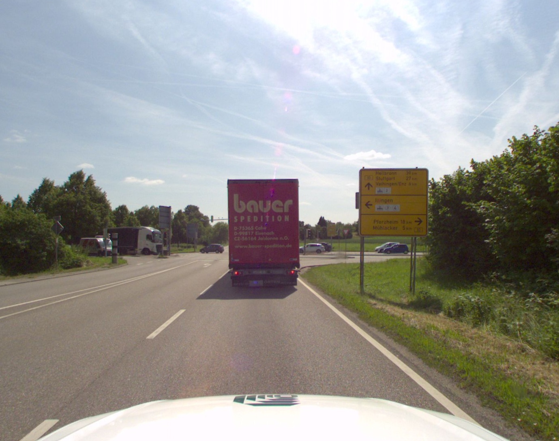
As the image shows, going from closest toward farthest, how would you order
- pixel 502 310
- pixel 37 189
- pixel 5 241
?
1. pixel 502 310
2. pixel 5 241
3. pixel 37 189

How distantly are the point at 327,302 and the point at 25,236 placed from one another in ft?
82.0

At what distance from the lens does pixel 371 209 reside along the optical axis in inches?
591

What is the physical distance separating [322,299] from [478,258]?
7.08 meters

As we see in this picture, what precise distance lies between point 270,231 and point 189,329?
738cm

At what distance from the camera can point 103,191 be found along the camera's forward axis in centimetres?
4561

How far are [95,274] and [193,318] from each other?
1509 centimetres

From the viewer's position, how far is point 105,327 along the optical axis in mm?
7230

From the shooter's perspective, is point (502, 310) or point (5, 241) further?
point (5, 241)

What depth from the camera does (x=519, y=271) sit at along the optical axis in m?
12.8

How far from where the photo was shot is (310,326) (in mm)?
7347

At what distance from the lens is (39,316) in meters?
8.41

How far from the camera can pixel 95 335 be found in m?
6.57

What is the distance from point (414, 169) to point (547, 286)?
6460 millimetres

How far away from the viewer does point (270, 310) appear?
917 cm

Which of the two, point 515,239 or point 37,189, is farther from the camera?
point 37,189

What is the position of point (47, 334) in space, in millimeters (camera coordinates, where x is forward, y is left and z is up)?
(6560, 4083, -1975)

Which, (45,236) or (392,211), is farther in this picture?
(45,236)

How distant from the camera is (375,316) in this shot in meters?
8.12

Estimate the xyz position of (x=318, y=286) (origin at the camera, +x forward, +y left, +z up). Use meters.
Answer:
(14.57, -1.41, -2.43)

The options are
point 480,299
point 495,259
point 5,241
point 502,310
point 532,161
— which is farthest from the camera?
point 5,241

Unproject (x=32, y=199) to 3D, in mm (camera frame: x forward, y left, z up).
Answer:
(45579, 29586, 2419)

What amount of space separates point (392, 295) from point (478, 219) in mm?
4818
